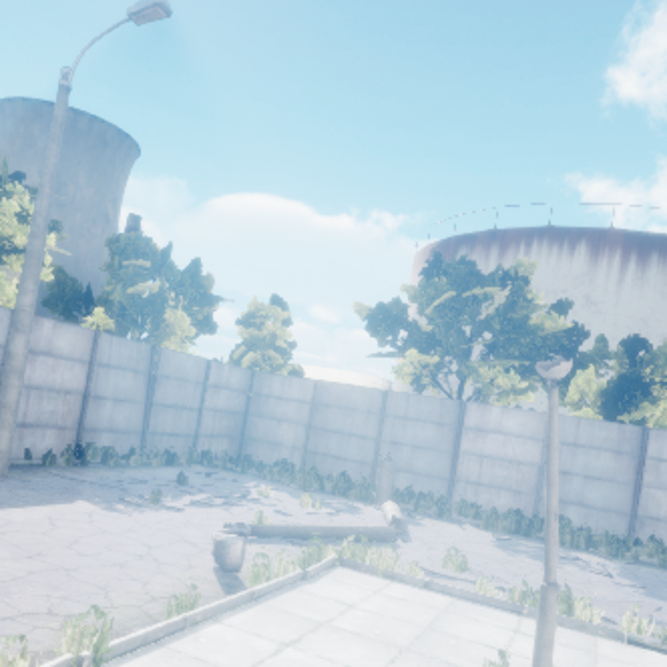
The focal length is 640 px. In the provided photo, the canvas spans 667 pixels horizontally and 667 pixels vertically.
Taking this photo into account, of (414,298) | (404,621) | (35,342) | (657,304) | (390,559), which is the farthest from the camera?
(657,304)

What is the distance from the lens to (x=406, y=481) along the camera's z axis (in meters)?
23.2

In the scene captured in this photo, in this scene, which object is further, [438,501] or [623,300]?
[623,300]

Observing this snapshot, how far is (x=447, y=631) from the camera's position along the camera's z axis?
7.96 meters

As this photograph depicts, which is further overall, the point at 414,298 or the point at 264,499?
the point at 414,298

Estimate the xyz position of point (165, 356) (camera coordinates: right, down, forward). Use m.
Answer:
(-5.54, 0.85, 20.91)

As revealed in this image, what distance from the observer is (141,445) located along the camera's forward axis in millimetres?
20155

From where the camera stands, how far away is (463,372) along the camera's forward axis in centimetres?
2522

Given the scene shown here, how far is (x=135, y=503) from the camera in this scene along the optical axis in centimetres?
1267

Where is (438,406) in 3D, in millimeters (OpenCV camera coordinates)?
(3749, 2752, 23132)

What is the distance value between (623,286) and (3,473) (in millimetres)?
80592

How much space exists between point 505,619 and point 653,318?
263 ft

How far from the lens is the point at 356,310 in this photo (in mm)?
26461

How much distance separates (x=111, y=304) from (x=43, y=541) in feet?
58.2

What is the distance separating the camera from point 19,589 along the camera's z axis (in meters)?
6.79

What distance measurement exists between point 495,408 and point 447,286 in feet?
17.0

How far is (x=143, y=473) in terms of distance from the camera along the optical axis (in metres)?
17.2

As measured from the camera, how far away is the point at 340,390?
80.8 ft

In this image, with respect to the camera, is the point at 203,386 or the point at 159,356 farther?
the point at 203,386

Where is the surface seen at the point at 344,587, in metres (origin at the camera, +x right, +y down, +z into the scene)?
(0.15, 3.80, 9.23)

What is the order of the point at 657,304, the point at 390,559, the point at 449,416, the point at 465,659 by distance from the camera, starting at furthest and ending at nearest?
the point at 657,304
the point at 449,416
the point at 390,559
the point at 465,659

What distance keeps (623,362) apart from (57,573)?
25.1 metres

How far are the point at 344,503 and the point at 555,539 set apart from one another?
502 inches
